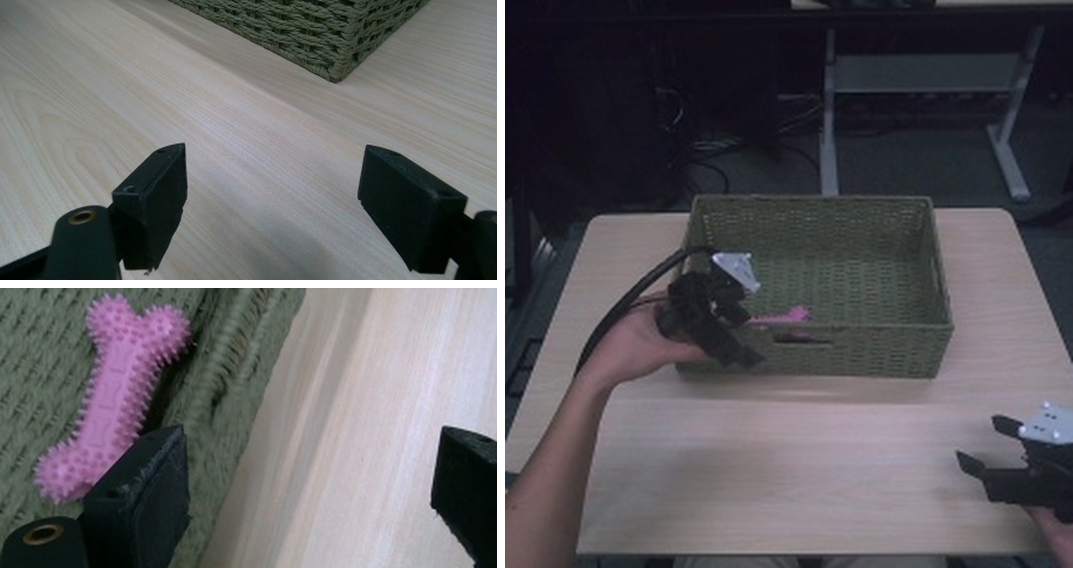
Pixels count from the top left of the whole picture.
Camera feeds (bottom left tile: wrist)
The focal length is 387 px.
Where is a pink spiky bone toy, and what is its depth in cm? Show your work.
Pixel: (114, 397)
Opposite edges: (81, 497), (141, 315)
Span in the image = √((141 - 81)² + (497 - 315)²) = 192 px
Real span ≈ 10.2 cm
Distance from the camera = focal length × real span / span in the image = 387 × 10.2 / 192 = 20.6 cm
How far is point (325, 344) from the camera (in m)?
0.248
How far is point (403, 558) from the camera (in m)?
0.222
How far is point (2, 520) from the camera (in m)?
0.214
